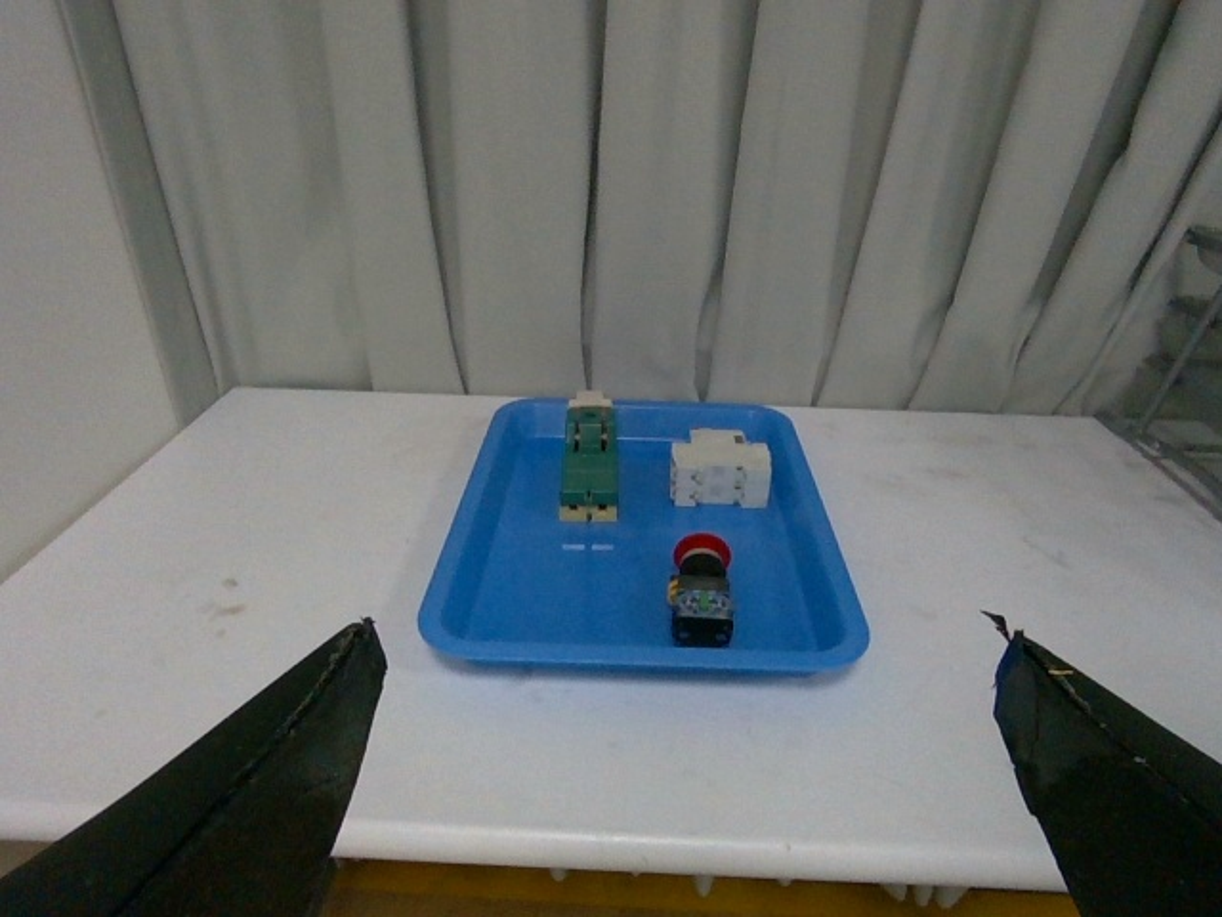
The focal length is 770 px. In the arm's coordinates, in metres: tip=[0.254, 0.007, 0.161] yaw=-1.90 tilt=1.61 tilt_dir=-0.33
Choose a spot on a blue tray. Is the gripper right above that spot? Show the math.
Blue tray: at (518, 595)
Going straight down, the gripper lands: below the picture
Offset right in the picture ≈ -0.063 m
Offset up in the picture ≈ 0.328 m
Picture right, in the arm's axes = (cos(yaw), sin(yaw)) = (cos(-1.90), sin(-1.90)) = (-0.323, -0.946)
Picture up, in the arm's axes = (-sin(yaw), cos(yaw)) = (0.946, -0.323)
Move = offset right × picture right + offset up × picture up = -0.063 × (-0.323, -0.946) + 0.328 × (0.946, -0.323) = (0.331, -0.046) m
Goal = tip + move = (0.254, 0.007) + (0.331, -0.046) = (0.585, -0.039) m
Length of the move = √(0.331² + (-0.046)²) = 0.334 m
Lined up (within 0.02 m)? 0.334 ≥ 0.02, so no
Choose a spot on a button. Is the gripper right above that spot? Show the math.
Button: at (701, 595)
Going straight down, the gripper lands: below the picture
Offset right in the picture ≈ 0.053 m
Offset up in the picture ≈ 0.292 m
Picture right, in the arm's axes = (cos(yaw), sin(yaw)) = (cos(-1.90), sin(-1.90)) = (-0.323, -0.946)
Picture up, in the arm's axes = (-sin(yaw), cos(yaw)) = (0.946, -0.323)
Move = offset right × picture right + offset up × picture up = 0.053 × (-0.323, -0.946) + 0.292 × (0.946, -0.323) = (0.259, -0.144) m
Goal = tip + move = (0.254, 0.007) + (0.259, -0.144) = (0.513, -0.137) m
Length of the move = √(0.259² + (-0.144)²) = 0.296 m
Lined up (within 0.02 m)? 0.296 ≥ 0.02, so no
